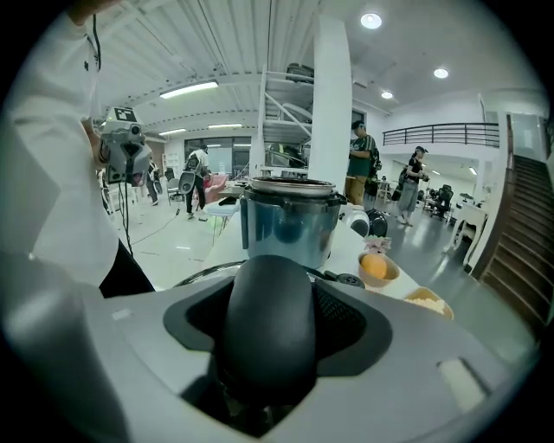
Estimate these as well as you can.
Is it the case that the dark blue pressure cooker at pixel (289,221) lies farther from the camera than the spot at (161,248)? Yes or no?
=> No
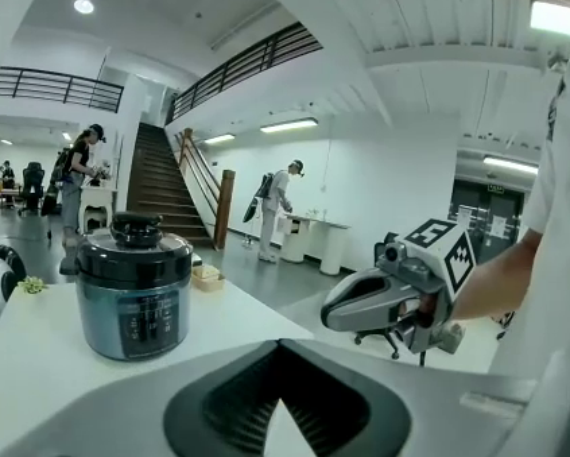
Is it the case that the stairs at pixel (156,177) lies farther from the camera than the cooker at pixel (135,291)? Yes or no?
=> Yes
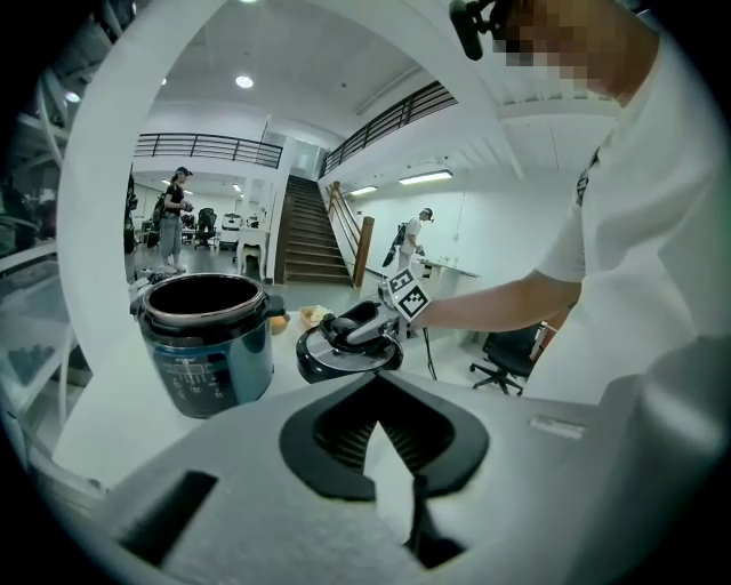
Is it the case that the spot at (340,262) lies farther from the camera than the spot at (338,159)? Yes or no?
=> No
